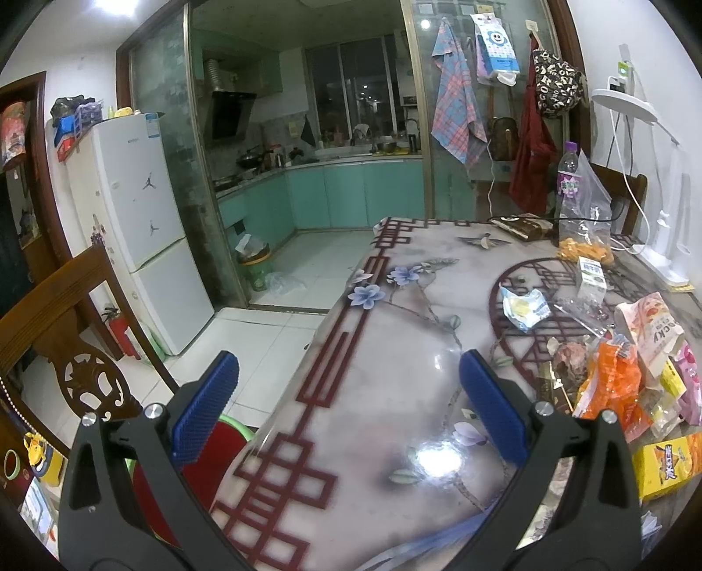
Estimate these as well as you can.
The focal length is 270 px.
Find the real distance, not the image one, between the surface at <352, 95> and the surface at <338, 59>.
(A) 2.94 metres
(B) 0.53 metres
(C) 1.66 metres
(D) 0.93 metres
(B)
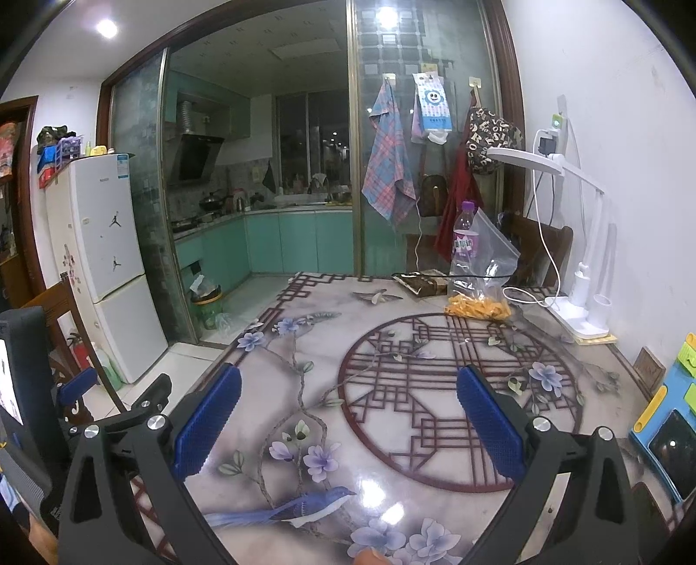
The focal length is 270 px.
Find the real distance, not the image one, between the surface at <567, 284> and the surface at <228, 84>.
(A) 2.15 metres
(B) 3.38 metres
(B)
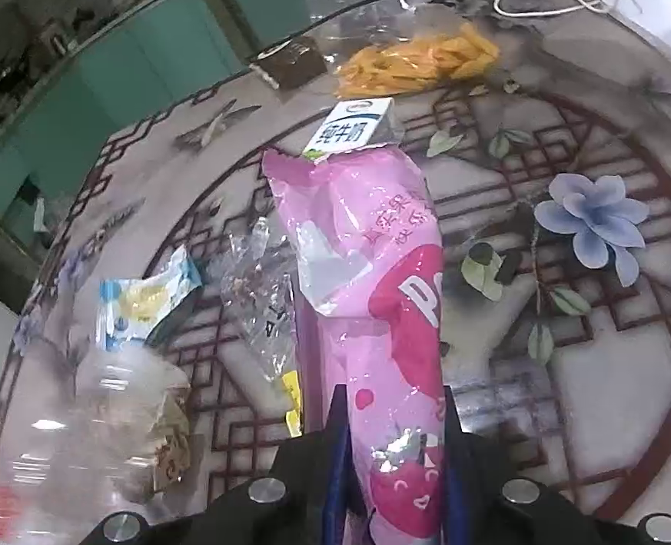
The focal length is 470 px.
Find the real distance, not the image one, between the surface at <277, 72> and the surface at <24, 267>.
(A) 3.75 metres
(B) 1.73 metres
(B)
